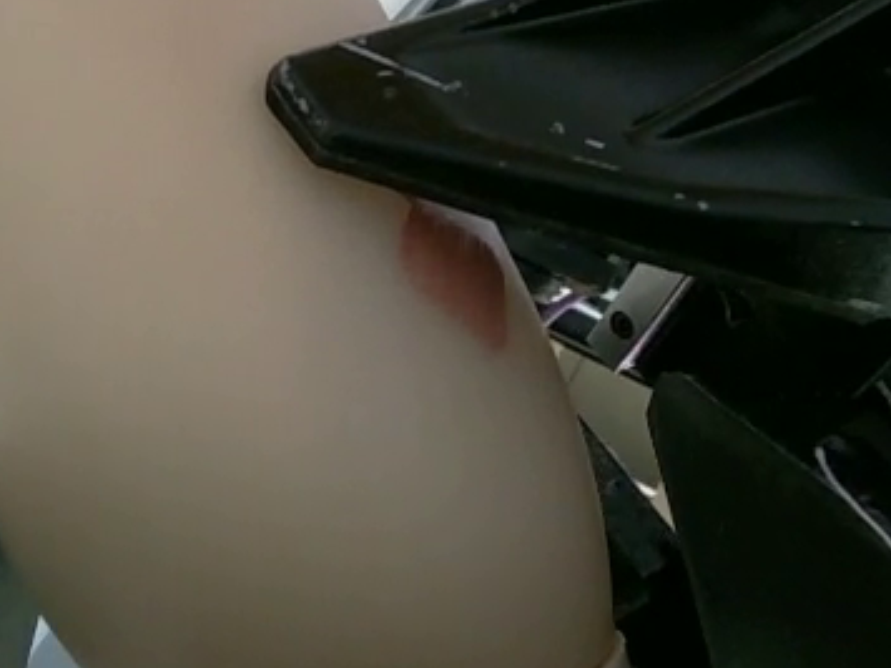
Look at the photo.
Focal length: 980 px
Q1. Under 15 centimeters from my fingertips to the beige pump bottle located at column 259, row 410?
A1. yes

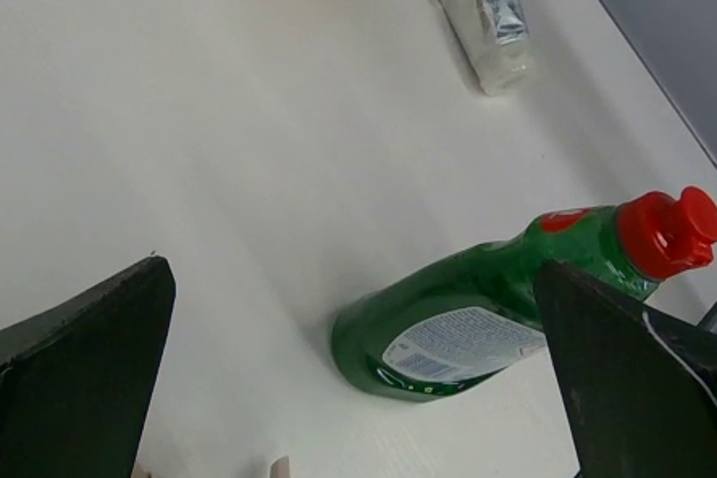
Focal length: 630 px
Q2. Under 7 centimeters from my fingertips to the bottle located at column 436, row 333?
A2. no

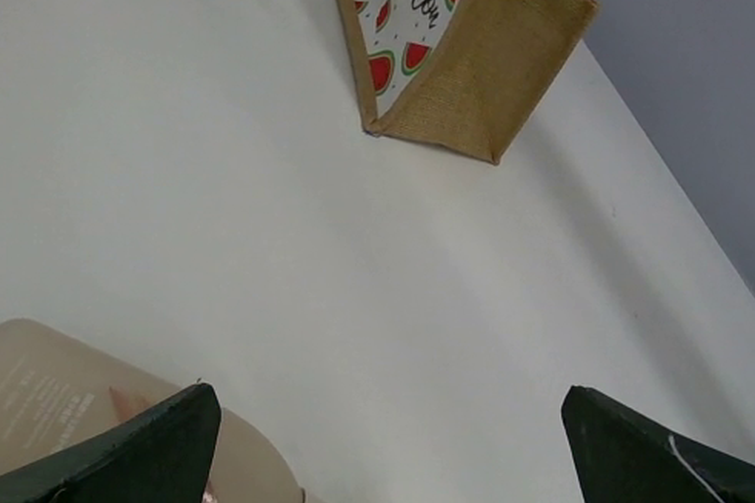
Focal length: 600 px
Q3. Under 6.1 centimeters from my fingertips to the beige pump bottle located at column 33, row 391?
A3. no

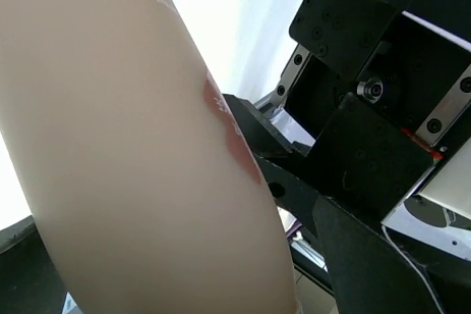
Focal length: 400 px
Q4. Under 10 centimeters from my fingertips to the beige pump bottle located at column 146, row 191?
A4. yes

